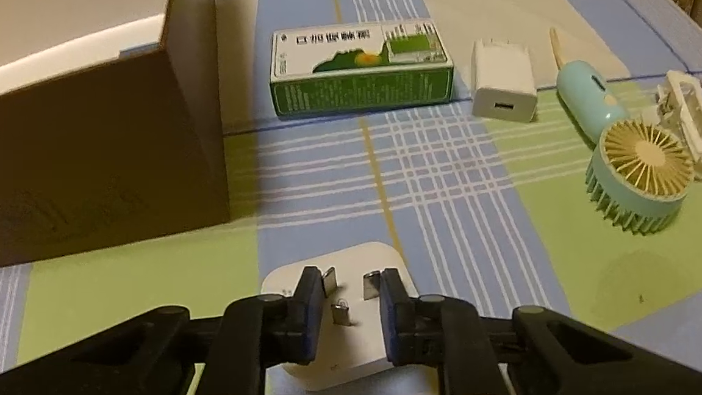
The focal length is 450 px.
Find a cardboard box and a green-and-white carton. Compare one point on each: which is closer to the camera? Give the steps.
Cardboard box: pixel (47, 94), depth ≈ 14.8 cm
Green-and-white carton: pixel (369, 64), depth ≈ 27.6 cm
Compare the depths: 14.8 < 27.6
Closer to the camera: cardboard box
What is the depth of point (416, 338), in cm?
9.7
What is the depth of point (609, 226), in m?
0.228
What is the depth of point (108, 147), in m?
0.178
